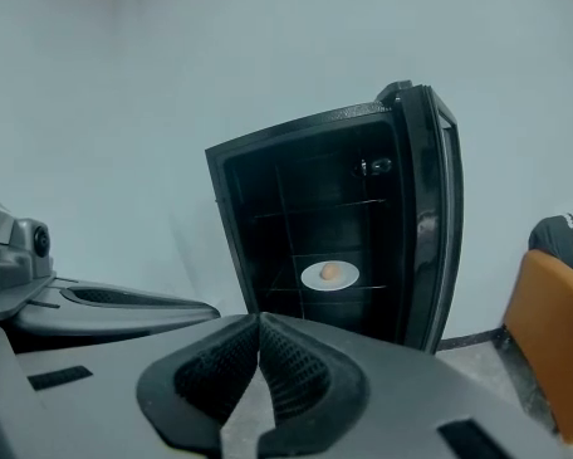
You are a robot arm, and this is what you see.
Would you say the spot at pixel (269, 289) lies more than 40 cm from where the camera is? Return JSON.
=> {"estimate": true}
depth of the spot at pixel (419, 126)
(in centimeters) Round it. Return JSON.
=> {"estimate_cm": 22}
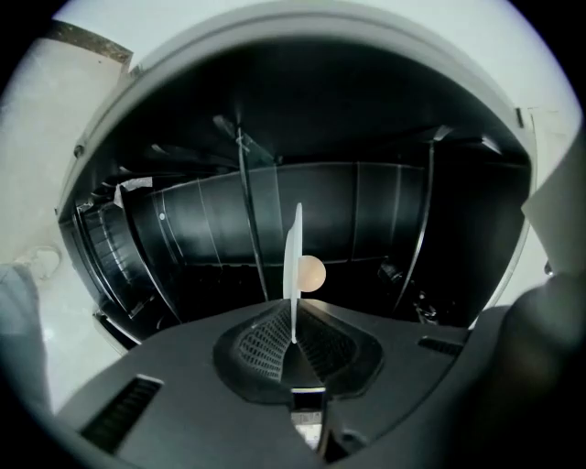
Would you say the spot at pixel (203, 226) lies more than 20 cm from where the camera is? Return JSON.
=> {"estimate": true}
depth of the spot at pixel (383, 169)
(in centimeters) Round it. Return JSON.
=> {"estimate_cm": 30}
